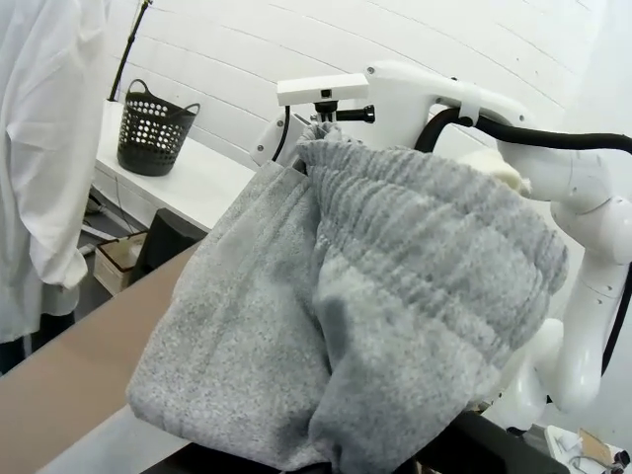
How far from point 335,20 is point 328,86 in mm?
1557

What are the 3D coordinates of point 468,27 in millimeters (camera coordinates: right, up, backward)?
(738, 1026, -1382)

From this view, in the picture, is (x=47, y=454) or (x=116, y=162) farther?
(x=116, y=162)

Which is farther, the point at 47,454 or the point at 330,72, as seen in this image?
the point at 330,72

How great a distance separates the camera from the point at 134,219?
203.6cm

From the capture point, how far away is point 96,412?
0.349 m

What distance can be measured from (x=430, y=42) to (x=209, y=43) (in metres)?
1.122

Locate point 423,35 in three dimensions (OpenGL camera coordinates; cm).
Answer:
(52.0, 98.8, -145.7)

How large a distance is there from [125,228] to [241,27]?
1.328m

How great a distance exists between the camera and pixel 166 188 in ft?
3.171

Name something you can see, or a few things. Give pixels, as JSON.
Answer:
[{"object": "waistband", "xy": [434, 248]}]

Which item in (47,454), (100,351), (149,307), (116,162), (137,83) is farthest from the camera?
(137,83)

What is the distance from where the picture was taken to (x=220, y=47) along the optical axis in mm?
1630

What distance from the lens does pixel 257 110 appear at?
1.689 meters

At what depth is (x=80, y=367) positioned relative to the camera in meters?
0.387

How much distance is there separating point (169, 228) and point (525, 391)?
125.2 cm

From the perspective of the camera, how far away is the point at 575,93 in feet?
4.413

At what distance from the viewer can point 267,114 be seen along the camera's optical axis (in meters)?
1.687
